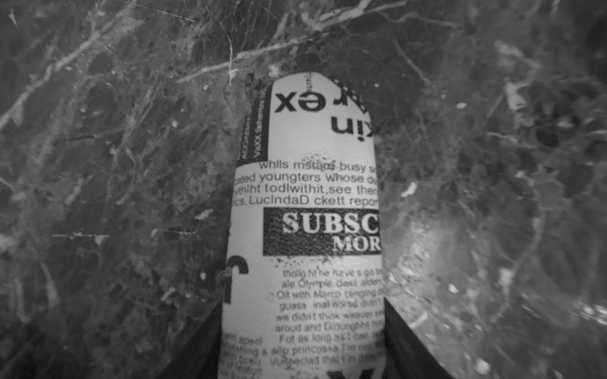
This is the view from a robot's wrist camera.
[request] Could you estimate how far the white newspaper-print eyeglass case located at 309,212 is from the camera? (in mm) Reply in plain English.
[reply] The camera is 76 mm from the white newspaper-print eyeglass case located at 309,212.
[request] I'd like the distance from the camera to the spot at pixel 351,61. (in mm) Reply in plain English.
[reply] The depth is 132 mm.
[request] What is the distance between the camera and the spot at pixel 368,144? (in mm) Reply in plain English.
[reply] It's about 89 mm away.
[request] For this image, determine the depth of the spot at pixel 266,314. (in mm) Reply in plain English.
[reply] Maybe 70 mm.
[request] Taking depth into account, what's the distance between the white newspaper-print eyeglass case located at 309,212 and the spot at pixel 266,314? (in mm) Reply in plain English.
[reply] Just about 34 mm.
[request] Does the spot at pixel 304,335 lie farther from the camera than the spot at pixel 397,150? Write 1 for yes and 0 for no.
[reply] 0
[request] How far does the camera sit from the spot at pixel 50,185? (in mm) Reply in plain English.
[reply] 126 mm.
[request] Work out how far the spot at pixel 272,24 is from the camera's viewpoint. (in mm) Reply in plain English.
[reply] Estimated at 140 mm.
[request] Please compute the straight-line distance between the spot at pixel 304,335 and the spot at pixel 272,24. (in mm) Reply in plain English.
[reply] That's roughly 164 mm.
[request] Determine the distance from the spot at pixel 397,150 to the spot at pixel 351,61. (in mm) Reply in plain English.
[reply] They're about 60 mm apart.
